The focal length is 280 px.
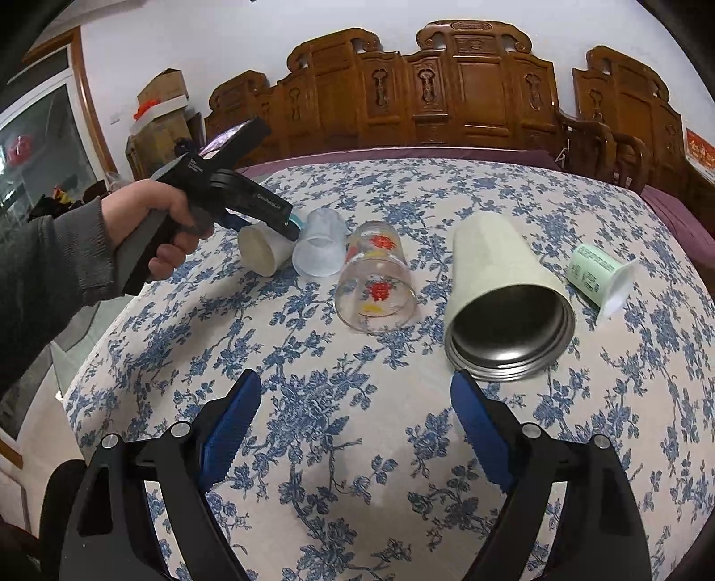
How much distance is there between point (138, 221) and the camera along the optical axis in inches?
6.71

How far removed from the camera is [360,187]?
488mm

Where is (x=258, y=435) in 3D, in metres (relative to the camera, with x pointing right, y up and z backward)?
(-0.075, -0.104, -0.186)

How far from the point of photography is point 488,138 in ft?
3.070

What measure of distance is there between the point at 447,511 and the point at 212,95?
7.139 feet

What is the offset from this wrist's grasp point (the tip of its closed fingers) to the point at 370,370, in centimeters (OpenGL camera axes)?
(1.1, -1.8, -8.4)

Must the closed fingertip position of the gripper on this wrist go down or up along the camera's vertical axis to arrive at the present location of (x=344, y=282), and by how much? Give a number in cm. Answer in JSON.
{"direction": "up", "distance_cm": 5.2}

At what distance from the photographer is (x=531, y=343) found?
0.177 meters

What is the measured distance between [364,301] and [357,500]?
17.4 cm

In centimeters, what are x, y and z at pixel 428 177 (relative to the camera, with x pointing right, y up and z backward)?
(13.8, 23.6, -47.5)

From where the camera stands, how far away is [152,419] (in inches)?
8.05

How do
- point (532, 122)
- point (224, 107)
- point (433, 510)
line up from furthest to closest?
point (224, 107) > point (532, 122) > point (433, 510)

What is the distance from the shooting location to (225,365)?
9.51 inches

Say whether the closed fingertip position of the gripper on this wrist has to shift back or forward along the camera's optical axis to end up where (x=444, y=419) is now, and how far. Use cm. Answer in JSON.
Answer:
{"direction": "forward", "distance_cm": 4.2}

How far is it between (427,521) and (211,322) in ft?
0.962

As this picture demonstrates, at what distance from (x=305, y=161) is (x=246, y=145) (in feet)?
3.632

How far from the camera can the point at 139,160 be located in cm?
125.4

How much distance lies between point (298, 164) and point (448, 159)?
851 mm

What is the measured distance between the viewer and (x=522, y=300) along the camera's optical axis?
7.22 inches

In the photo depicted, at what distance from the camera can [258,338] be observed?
260 mm

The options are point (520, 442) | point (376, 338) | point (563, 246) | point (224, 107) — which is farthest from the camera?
point (224, 107)

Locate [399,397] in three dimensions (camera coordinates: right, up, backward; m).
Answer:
(0.032, -0.071, -0.191)

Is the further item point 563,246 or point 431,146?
point 431,146

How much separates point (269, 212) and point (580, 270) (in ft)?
1.013

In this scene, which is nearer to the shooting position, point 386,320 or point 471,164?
point 386,320

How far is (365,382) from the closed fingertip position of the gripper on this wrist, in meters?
0.081

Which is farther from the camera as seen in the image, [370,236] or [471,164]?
[471,164]
